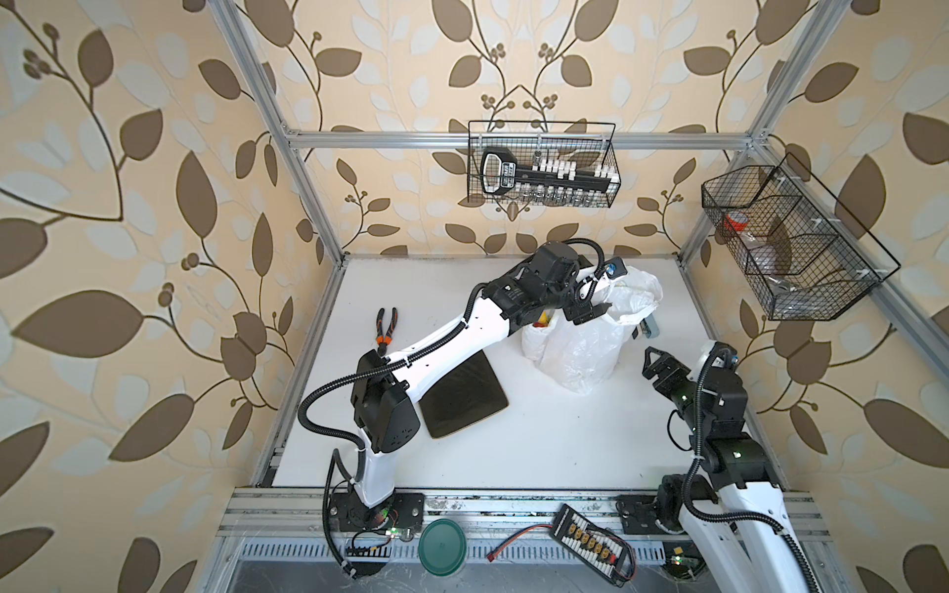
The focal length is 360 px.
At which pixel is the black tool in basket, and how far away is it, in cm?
(500, 175), 86.7 cm
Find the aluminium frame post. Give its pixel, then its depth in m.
(241, 39), 0.768 m
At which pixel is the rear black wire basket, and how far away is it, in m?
(577, 172), 0.830 m
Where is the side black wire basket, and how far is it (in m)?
(803, 259), 0.748 m
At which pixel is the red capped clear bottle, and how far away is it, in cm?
(736, 220), 89.4 cm
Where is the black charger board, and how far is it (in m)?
(602, 553), 0.696 m
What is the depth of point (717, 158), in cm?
99.0
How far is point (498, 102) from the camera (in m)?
0.883
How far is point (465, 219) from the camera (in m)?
1.143
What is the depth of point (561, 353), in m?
0.877
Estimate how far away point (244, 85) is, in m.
0.822
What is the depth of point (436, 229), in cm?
118.8
